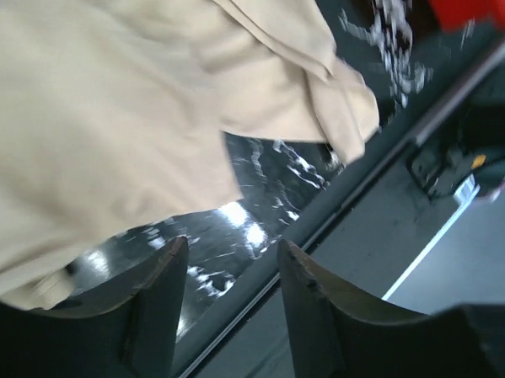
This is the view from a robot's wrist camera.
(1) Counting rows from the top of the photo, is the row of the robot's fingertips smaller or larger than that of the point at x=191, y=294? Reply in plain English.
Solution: The row number is smaller for the robot's fingertips.
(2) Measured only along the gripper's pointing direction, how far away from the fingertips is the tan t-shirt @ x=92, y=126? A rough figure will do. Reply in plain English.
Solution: Something like 130 millimetres.
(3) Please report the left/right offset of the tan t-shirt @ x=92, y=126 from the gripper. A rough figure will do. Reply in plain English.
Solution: It's 112 millimetres left.
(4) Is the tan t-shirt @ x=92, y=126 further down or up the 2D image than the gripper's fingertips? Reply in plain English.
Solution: The tan t-shirt @ x=92, y=126 is further up in the 2D image.
